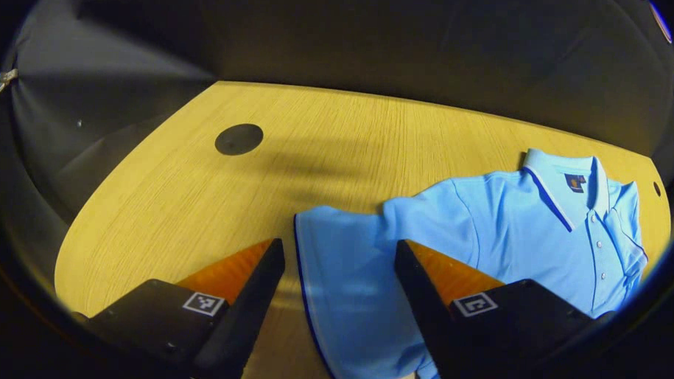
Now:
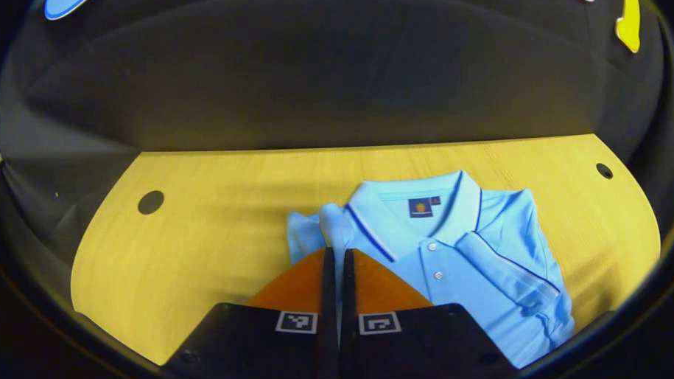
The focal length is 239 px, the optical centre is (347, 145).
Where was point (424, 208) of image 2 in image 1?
[576, 184]
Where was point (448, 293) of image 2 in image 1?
[602, 261]
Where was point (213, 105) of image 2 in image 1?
[408, 17]
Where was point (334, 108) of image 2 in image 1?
[532, 64]
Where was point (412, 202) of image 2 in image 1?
[567, 177]
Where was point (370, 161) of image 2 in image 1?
[528, 131]
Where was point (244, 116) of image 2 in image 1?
[438, 44]
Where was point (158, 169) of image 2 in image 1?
[246, 101]
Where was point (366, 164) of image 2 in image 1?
[526, 134]
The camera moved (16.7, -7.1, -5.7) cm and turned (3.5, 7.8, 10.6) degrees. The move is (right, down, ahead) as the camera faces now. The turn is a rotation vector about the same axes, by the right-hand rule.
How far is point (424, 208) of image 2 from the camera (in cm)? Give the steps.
Same point in image 1: (576, 184)
Lens distortion: too large to triangulate
Estimated depth ≈ 26.8 cm
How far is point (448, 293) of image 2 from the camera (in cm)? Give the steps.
Same point in image 1: (602, 261)
Lens distortion: too large to triangulate
Estimated depth ≈ 16.9 cm
